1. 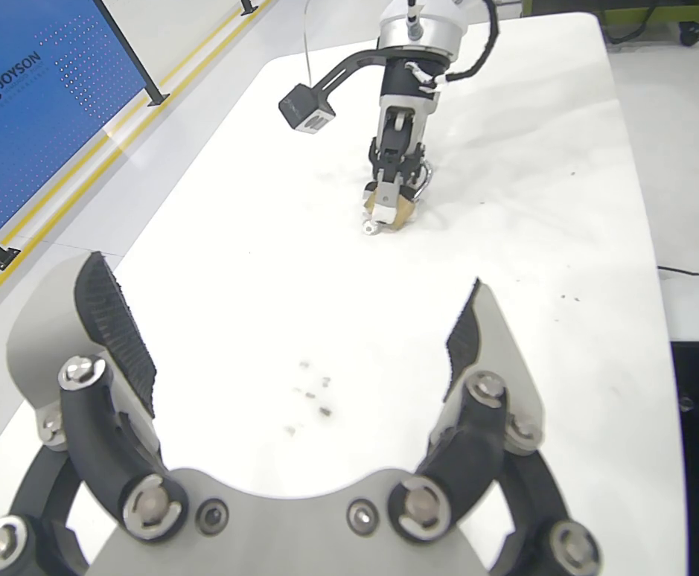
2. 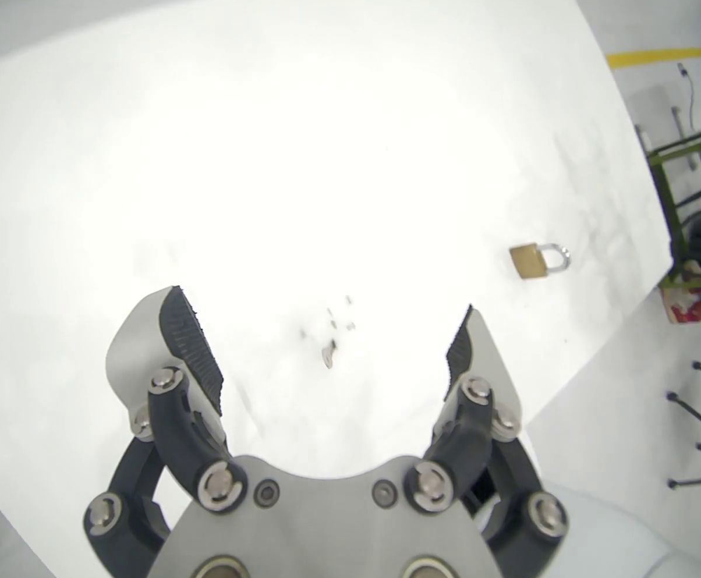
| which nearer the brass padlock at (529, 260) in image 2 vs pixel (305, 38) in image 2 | pixel (305, 38) in image 2 |
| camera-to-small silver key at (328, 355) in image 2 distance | 26.6 cm |
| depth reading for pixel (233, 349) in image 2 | 23.3 cm |
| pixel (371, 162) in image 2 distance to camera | 29.7 cm |
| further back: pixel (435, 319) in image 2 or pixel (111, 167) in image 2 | pixel (435, 319) in image 2 |
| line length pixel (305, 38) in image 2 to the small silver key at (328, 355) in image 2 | 32.3 cm |
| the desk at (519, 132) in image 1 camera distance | 43.5 cm |
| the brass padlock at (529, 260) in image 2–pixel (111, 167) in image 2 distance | 44.0 cm |
